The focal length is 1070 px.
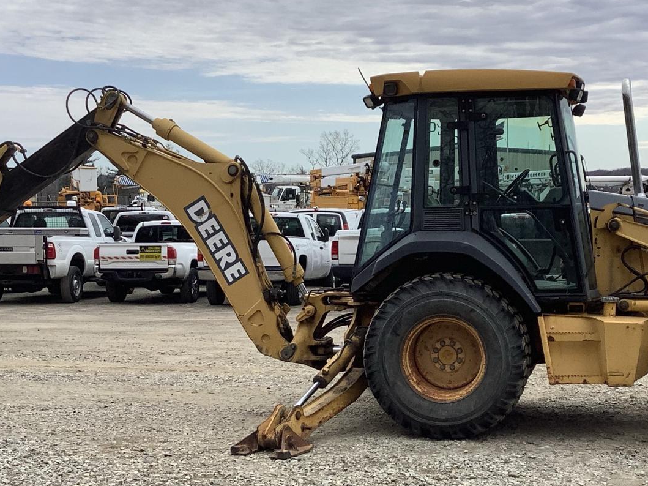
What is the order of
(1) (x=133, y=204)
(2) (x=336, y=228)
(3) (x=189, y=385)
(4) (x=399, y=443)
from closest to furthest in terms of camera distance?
(4) (x=399, y=443) < (3) (x=189, y=385) < (2) (x=336, y=228) < (1) (x=133, y=204)

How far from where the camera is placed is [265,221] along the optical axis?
29.7ft

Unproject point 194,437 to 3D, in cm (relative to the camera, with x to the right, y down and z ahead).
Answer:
(-101, 152, 836)

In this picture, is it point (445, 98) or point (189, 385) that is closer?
point (445, 98)

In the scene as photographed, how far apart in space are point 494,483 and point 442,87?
3.04 m

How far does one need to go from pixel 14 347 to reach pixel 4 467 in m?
7.40

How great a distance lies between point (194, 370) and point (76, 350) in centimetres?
244

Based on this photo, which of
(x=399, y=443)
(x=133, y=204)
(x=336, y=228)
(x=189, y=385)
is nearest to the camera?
(x=399, y=443)

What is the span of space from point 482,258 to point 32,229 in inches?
591

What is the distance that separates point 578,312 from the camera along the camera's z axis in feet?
26.4

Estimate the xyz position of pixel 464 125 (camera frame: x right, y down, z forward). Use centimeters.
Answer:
(107, -89, 816)

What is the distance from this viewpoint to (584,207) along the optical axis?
8121 mm

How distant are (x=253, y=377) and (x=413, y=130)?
178 inches

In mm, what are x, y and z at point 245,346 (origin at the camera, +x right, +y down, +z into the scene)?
(-1067, 1419, 14686)

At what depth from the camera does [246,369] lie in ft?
41.0

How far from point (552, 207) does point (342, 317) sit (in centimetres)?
203

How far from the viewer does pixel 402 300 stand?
26.4 ft

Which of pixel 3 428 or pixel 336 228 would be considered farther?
pixel 336 228

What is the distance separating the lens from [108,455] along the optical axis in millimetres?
7660

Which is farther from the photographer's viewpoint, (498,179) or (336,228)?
(336,228)

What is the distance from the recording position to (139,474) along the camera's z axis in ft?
23.3

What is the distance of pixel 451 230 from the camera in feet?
26.7

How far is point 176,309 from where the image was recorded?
794 inches
